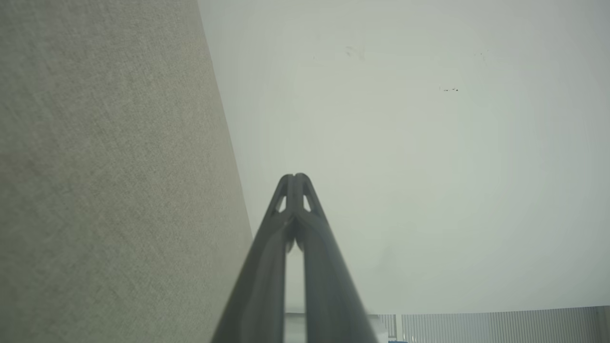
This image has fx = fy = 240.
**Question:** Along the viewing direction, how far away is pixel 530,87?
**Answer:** 0.514 meters.

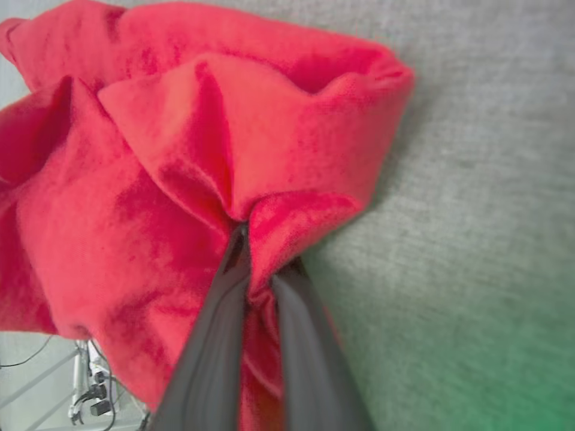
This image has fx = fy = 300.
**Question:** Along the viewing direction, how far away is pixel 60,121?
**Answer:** 0.141 meters.

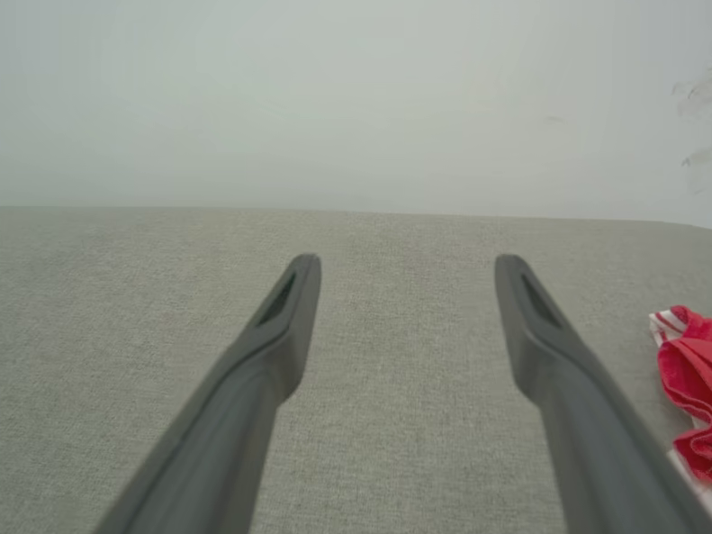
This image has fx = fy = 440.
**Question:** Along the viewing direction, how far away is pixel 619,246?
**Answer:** 0.407 meters.

